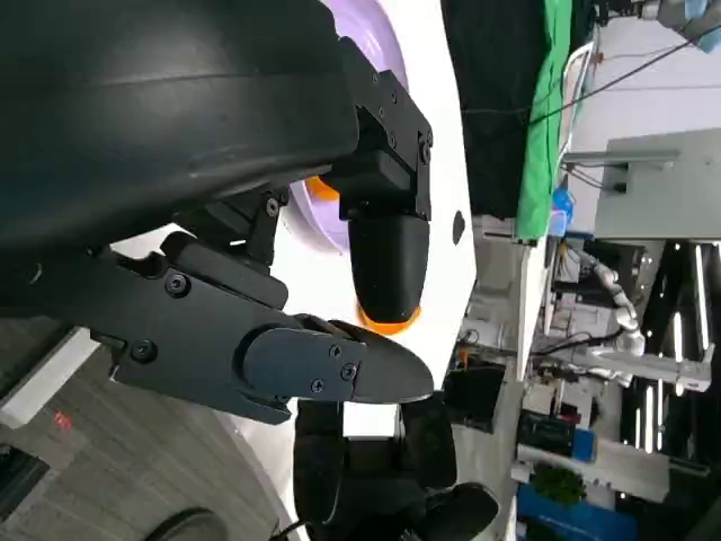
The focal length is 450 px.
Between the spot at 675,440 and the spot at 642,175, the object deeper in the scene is the spot at 675,440.
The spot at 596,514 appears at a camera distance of 349 cm.
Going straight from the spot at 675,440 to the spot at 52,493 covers 394 cm.
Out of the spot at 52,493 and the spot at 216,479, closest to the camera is the spot at 52,493.
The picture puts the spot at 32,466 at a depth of 81 cm.
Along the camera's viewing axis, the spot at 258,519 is 152 cm out.
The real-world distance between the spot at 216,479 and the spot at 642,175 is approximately 162 cm.
